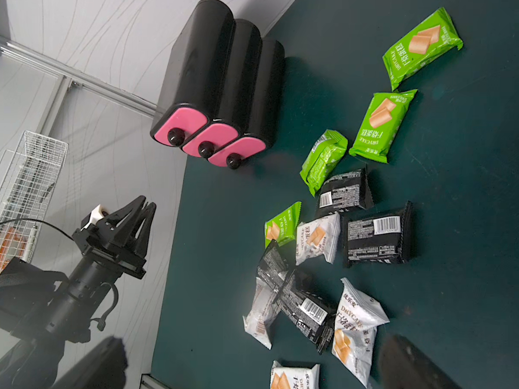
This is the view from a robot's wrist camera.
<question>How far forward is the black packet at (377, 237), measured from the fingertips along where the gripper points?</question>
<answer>181 millimeters.</answer>
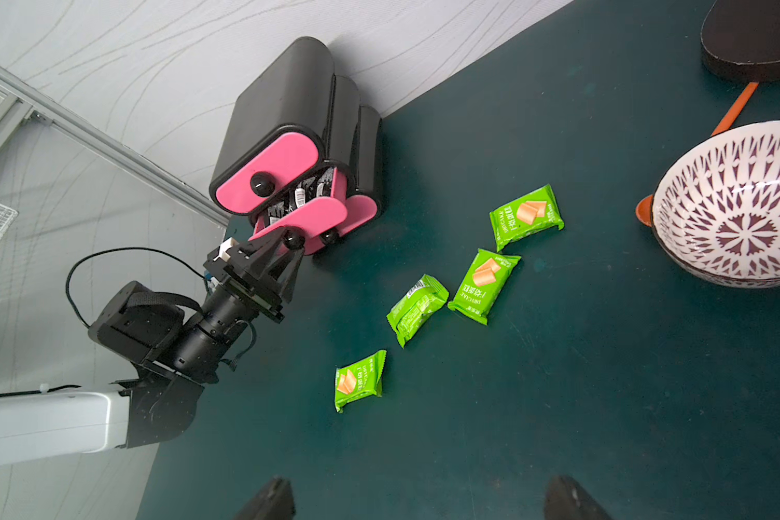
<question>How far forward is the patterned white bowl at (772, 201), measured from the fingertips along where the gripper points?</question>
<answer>203 millimeters.</answer>
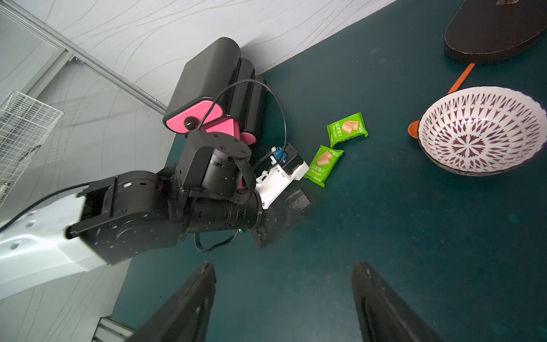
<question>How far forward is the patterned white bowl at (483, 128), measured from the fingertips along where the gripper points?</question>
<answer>197 millimeters.</answer>
